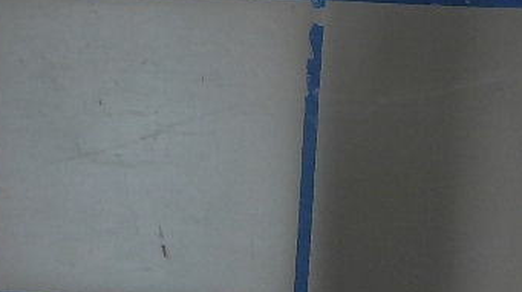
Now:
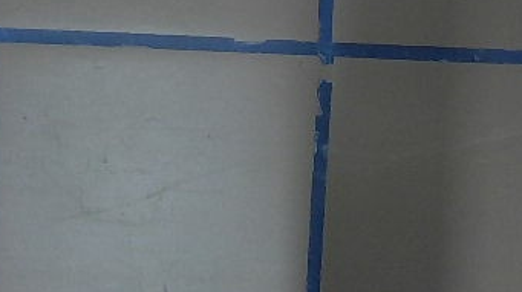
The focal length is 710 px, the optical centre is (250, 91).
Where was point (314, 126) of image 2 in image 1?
[306, 69]
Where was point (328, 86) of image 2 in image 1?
[320, 29]
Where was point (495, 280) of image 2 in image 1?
[483, 222]
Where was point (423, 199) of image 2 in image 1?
[413, 142]
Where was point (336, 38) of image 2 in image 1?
out of view
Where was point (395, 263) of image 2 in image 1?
[385, 205]
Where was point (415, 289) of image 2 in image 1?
[405, 230]
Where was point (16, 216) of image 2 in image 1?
[13, 157]
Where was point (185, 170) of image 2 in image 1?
[179, 112]
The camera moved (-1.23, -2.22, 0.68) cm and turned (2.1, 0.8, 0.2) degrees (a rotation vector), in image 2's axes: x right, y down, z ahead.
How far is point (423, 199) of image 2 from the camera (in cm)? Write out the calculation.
Match in image 1: (413, 142)
Lens distortion: small
With the camera's turn undone = (413, 142) rotated by (-2.1, -0.8, -0.2) degrees = (403, 167)
Shift in y = 167 - 199 = -32 px
Pixels from centre = 167 - 91 = 76 px
Depth = (focal length · move down - pixels from centre · move ahead) / shift = (710 · (-2.22) - 76 · 0.68) / (-32) = (-1576.2 - 51.68) / (-32) = -1627.88 / (-32) = 50.9 cm
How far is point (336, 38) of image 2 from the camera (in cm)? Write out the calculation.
Match in image 1: out of view, so can't triangulate
Estimated depth ≈ 48.9 cm
